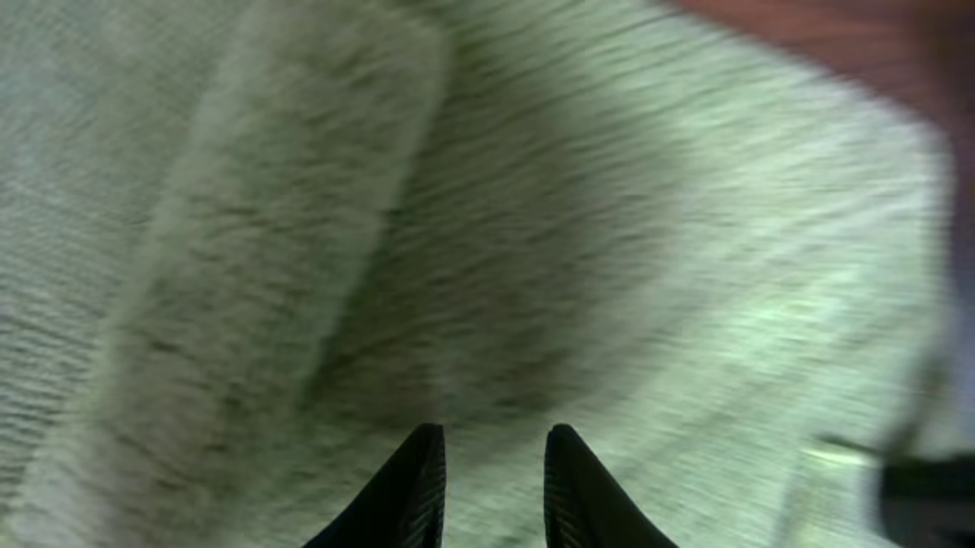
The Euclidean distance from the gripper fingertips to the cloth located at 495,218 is 4.7 cm.
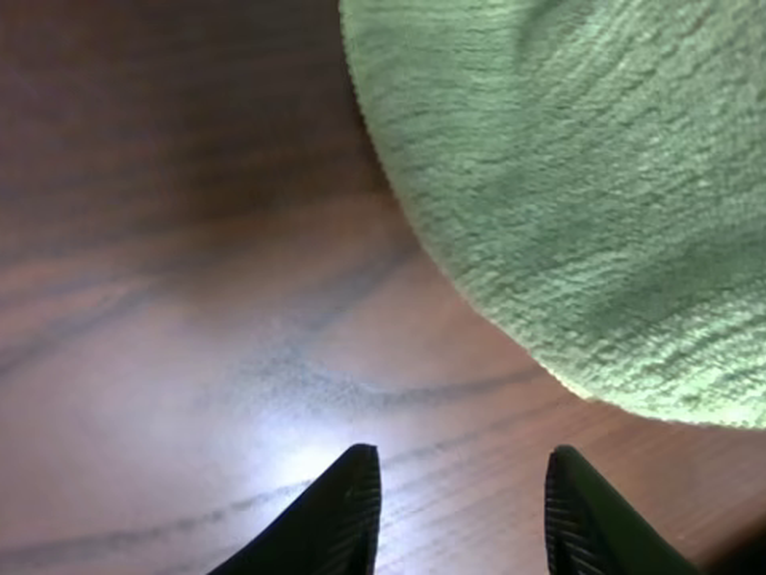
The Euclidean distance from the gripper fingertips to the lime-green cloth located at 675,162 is 8.3 cm.
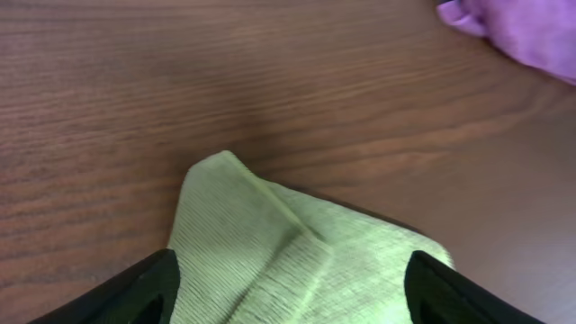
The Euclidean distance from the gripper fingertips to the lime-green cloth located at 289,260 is 8.9 cm.
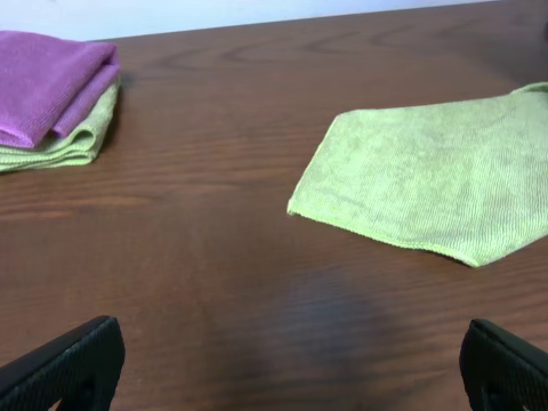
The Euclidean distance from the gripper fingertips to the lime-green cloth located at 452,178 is 27.5 cm.
